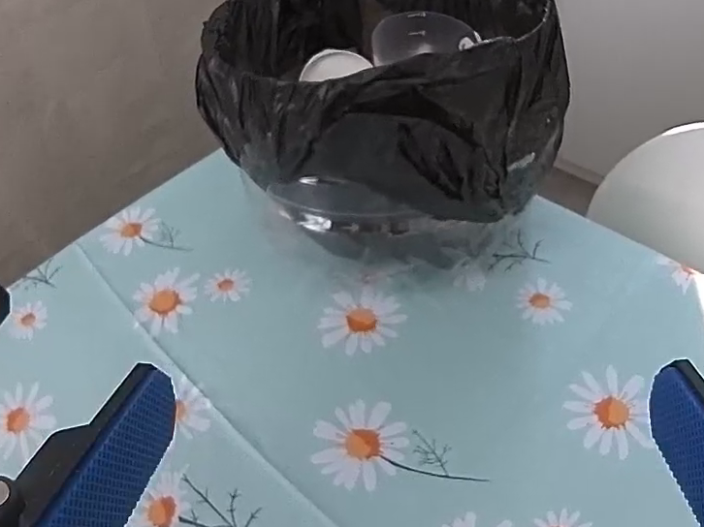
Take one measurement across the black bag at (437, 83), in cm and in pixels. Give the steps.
Physical span ≈ 23.6 cm
Endpoints: (201, 54), (567, 100)
Span in pixels = sqrt((567 - 201)^2 + (100 - 54)^2) = 369 px
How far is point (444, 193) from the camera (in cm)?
33.6
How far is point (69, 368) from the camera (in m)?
0.392
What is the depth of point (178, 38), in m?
0.727
